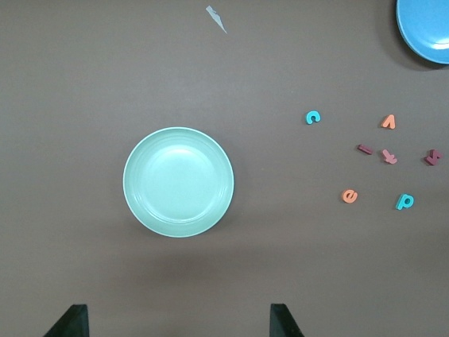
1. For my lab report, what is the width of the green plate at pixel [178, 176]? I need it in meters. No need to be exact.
0.20 meters
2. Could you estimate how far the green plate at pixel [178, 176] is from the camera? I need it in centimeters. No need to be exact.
57 centimeters
